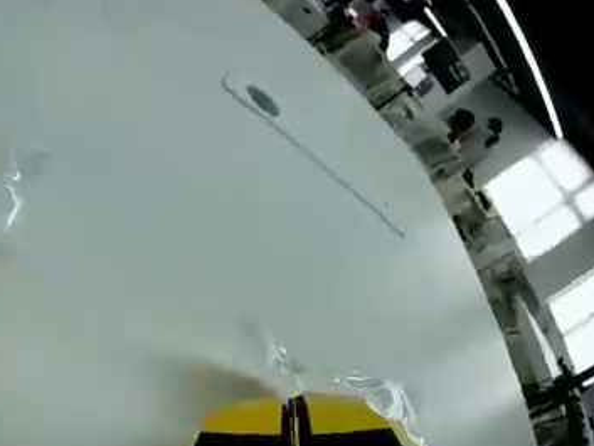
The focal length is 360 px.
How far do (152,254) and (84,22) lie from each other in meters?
0.188

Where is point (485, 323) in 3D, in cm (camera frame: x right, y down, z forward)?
(35.5, 18.8, 58.5)

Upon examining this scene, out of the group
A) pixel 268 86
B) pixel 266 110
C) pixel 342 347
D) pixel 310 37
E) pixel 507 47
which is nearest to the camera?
pixel 342 347

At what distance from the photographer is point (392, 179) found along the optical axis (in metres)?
0.606

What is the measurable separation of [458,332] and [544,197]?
17.774ft

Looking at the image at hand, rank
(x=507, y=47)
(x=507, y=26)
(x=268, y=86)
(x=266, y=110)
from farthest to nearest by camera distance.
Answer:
(x=507, y=47)
(x=507, y=26)
(x=268, y=86)
(x=266, y=110)

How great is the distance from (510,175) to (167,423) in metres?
6.114

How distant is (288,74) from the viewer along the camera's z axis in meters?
0.493

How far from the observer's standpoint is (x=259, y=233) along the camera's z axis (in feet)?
0.720

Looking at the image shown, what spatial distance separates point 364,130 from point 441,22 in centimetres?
668.8

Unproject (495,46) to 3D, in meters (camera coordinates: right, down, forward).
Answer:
(3.428, -3.055, 4.909)

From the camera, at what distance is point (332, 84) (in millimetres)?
698

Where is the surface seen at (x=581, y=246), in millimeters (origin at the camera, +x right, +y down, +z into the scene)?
(3978, 310, 3807)

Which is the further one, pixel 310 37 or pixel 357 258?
pixel 310 37

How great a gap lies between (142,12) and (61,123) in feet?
0.640

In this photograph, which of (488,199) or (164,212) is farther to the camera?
(488,199)

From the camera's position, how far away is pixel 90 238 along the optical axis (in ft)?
0.414

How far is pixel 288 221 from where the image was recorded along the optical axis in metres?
0.254

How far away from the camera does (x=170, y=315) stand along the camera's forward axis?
13.7 centimetres

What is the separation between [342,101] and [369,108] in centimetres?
27.8

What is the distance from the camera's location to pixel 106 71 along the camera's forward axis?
0.617 feet

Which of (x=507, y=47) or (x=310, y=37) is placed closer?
(x=310, y=37)

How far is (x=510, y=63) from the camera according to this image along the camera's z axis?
4889 mm
